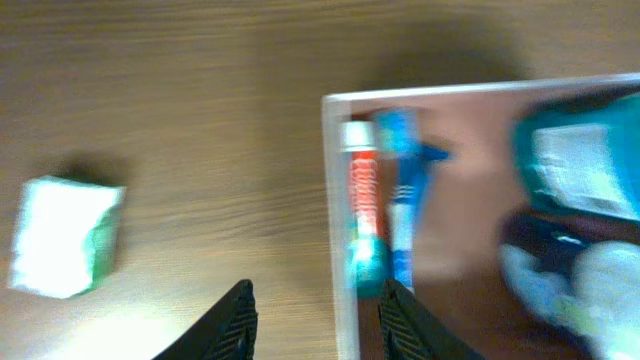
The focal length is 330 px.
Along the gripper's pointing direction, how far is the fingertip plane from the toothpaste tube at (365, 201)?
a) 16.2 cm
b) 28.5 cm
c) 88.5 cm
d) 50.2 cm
a)
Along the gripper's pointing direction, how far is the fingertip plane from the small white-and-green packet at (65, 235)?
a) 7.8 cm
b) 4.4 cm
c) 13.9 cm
c)
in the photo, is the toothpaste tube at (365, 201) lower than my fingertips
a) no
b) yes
a)
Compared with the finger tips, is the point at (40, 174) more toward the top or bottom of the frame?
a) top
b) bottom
a)
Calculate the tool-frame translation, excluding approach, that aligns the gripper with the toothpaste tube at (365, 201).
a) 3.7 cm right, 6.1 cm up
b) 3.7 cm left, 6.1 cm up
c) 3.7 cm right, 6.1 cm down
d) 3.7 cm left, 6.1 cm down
c)
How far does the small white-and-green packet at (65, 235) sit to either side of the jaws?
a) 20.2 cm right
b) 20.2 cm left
b)
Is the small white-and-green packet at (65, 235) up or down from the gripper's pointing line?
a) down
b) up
a)
